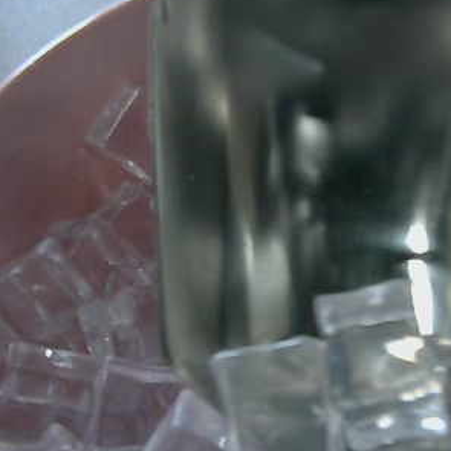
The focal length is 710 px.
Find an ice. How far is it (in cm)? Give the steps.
Position in the image: (283, 419)
Edge pixels: (229, 418), (329, 400)
Span in the image = √((329 − 229)² + (418 − 400)²) = 102 px
True span ≈ 2.1 cm
Depth = focal length × true span / span in the image = 710 × 2.1 / 102 = 14.6 cm
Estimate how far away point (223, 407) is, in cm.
15.2
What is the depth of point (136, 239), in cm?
21.2
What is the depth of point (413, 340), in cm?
14.3
